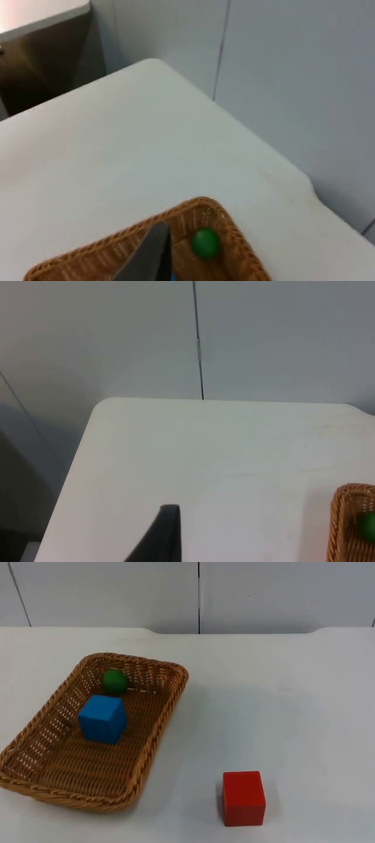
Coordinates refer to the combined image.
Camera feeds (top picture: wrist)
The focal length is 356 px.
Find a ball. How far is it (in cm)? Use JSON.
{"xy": [204, 242], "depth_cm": 52.9}
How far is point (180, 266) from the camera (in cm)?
53.2
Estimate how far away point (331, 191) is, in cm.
64.6
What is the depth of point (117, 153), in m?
0.68
